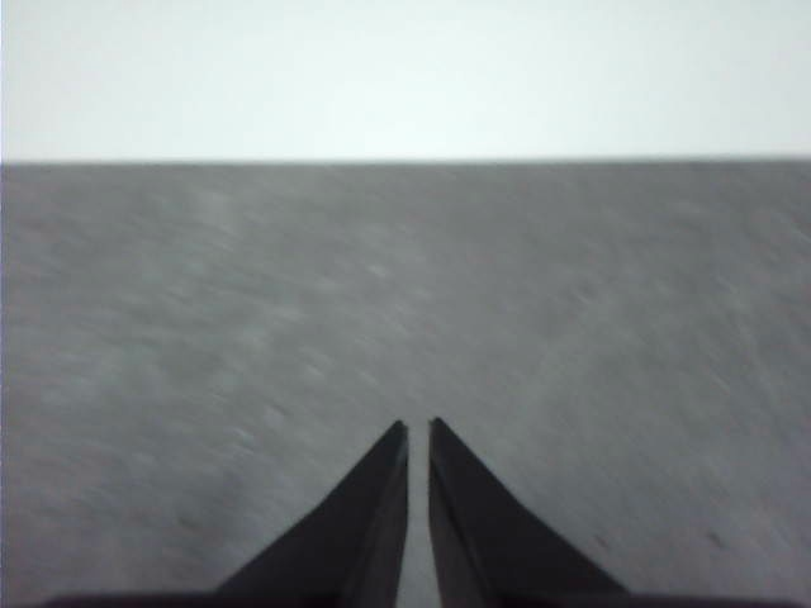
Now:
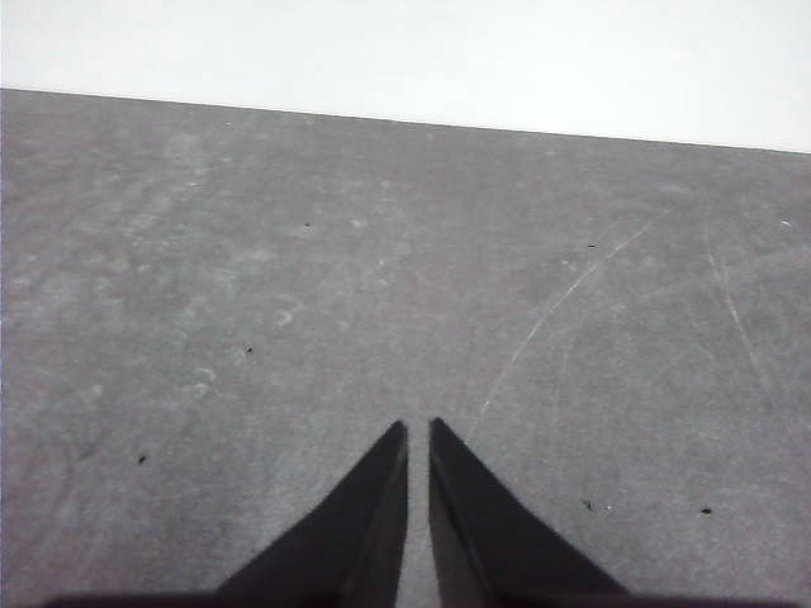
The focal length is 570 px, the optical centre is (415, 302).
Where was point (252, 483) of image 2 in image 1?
hidden
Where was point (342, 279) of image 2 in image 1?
[365, 328]
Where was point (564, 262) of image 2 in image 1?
[576, 295]
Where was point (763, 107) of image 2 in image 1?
[776, 117]
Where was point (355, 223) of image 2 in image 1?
[377, 272]
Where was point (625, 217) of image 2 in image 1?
[638, 243]
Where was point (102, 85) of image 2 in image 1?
[142, 155]
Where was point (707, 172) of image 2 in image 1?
[723, 188]
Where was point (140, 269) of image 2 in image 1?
[182, 333]
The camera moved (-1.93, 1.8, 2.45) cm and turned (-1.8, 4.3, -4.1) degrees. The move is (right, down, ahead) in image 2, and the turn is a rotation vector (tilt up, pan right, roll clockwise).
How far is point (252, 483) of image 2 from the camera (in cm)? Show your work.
Same point in image 1: hidden, so can't triangulate
Estimated depth: about 24.7 cm
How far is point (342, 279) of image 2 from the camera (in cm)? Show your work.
Same point in image 1: (365, 328)
Lens distortion: small
Corrected for the turn = (365, 328) rotated by (1.8, -4.3, 4.1) degrees = (321, 305)
Disparity in y = 305 - 279 = 26 px
Pixels from centre = 305 - 302 = 3 px
Depth = (focal length * move down - pixels from centre * move ahead) / disparity = (570 * 1.8 - 3 * 2.45) / 26 = (1026 - 7.35) / 26 = 1018.65 / 26 = 39.2 cm
